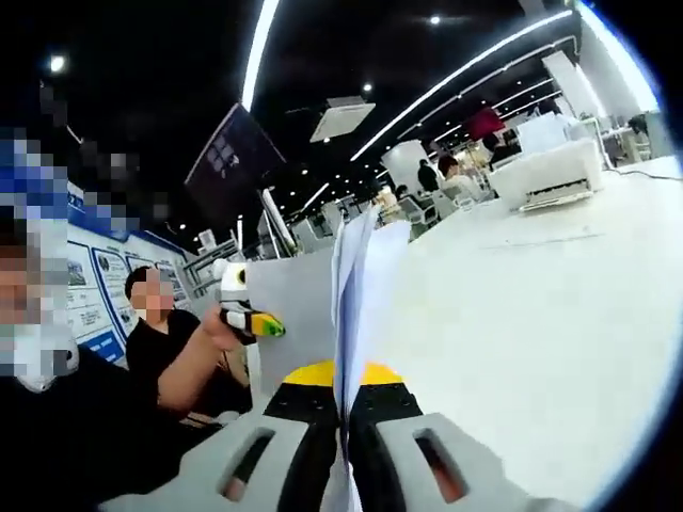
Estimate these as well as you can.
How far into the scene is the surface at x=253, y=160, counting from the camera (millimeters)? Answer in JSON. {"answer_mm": 774}
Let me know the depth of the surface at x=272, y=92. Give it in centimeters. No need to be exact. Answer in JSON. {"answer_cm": 209}
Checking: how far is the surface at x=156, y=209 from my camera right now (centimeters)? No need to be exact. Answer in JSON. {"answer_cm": 289}
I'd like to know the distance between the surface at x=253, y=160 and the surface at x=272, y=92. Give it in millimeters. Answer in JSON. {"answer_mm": 2175}
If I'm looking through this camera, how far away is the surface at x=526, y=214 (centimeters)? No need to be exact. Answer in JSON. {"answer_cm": 48}
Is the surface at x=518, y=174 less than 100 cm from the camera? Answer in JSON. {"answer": true}
